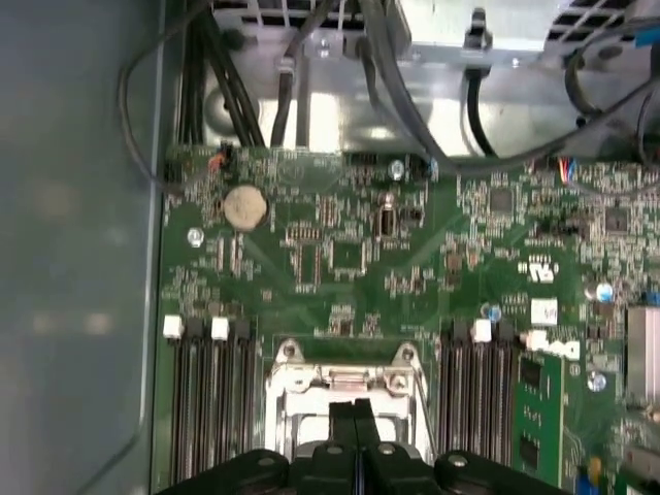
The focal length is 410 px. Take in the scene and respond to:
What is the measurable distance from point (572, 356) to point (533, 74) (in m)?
0.146

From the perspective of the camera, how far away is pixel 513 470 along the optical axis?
0.324 feet

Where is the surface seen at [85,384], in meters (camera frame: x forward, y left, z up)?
(0.138, 0.083, -0.045)

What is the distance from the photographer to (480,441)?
19.0 cm

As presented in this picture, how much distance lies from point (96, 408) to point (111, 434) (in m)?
0.018

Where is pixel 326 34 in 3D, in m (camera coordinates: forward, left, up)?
(0.206, 0.001, 0.110)

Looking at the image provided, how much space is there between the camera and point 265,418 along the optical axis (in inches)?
7.43

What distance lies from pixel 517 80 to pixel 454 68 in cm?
3.4

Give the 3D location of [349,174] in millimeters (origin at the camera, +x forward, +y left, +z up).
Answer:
(197, -10, 37)

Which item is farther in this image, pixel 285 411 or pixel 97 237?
pixel 285 411

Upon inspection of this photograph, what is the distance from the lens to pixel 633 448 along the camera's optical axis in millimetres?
170

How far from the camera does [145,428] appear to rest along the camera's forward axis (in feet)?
0.606

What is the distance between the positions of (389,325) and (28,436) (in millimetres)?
140

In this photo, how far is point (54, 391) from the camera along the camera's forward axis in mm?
122

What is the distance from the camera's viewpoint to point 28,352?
0.111 meters

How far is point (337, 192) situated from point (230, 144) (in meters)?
0.054

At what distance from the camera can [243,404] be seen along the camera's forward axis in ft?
0.619

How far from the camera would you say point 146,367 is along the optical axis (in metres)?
0.185

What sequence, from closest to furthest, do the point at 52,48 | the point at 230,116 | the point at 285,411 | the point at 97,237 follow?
the point at 52,48
the point at 97,237
the point at 285,411
the point at 230,116

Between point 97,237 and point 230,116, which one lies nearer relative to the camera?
point 97,237

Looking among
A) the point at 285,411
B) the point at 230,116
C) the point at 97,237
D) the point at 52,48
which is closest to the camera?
the point at 52,48

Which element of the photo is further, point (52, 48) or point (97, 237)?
point (97, 237)

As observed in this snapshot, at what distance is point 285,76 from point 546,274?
0.164m
